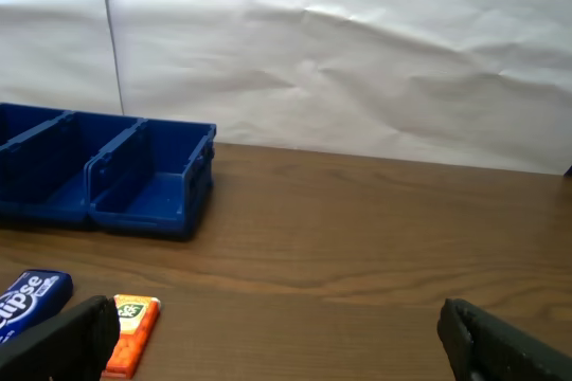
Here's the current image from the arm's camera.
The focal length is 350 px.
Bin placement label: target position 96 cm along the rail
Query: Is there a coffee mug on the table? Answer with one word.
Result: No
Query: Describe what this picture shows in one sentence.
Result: A wooden table in front of a white backdrop holds blue plastic bins on the left and a blue pack and an orange pack near the front, with dark gripper fingers at the bottom edge.
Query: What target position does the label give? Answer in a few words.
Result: 96 cm
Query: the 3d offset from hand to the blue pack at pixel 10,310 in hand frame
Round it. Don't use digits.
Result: Left: twenty centimetres, then down: twelve centimetres, then forward: ten centimetres
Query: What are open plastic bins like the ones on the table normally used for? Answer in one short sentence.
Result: They are used for storing and sorting small items.
